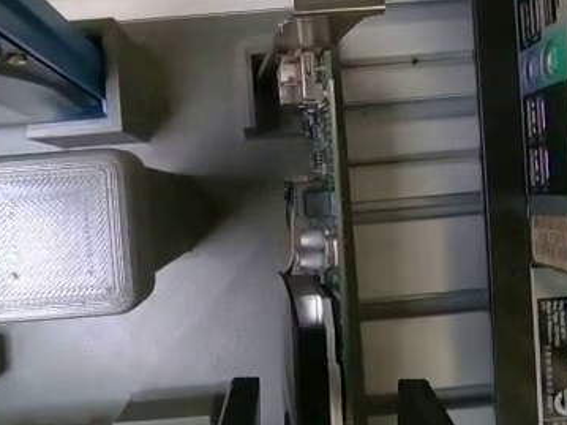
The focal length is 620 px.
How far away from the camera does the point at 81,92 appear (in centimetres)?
19.4

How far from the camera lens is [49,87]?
0.593 ft

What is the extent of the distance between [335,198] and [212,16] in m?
0.11

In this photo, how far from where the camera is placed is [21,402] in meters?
0.24

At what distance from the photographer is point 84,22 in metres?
0.20

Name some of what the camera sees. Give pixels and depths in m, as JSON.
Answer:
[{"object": "upright gpu", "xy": [311, 215], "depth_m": 0.178}]

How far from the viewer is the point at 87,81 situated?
0.627ft

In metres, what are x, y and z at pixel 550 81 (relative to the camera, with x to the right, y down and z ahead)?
(0.091, -0.045, 0.210)

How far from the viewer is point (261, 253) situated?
0.802 feet

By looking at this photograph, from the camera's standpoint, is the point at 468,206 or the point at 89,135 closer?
the point at 89,135

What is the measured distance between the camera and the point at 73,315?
0.339ft

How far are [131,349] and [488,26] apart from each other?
18.4 centimetres

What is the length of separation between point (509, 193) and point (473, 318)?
0.177 feet

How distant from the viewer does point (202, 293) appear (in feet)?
0.80

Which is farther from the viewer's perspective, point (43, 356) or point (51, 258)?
point (43, 356)

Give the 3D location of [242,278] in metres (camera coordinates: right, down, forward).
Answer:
(-0.016, 0.026, 0.245)

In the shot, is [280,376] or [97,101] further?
[280,376]

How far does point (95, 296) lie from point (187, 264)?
142 millimetres
